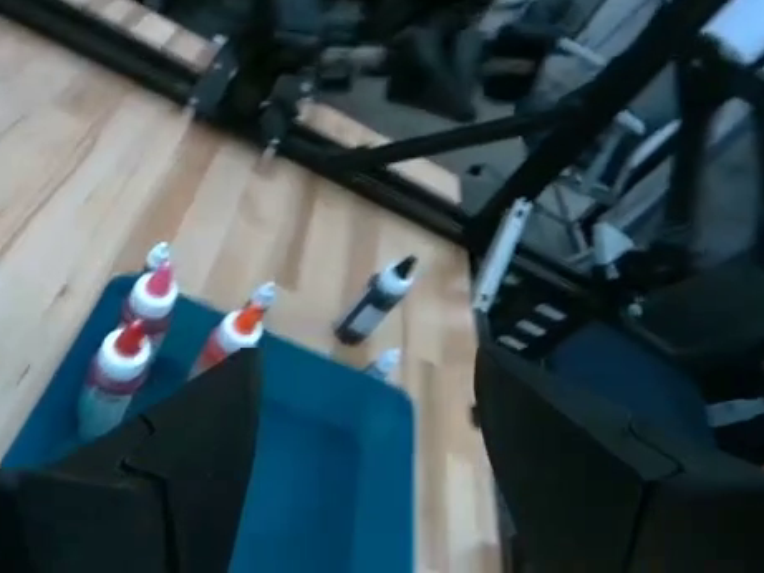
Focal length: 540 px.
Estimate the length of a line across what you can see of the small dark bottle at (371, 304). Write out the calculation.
Actual size ~ 11.4 cm
Opposite edges: (340, 342), (413, 255)
Apparent size = sqrt((413 - 340)**2 + (342 - 255)**2) = 114 px
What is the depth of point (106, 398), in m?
0.325
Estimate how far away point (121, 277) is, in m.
0.382
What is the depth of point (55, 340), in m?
0.403
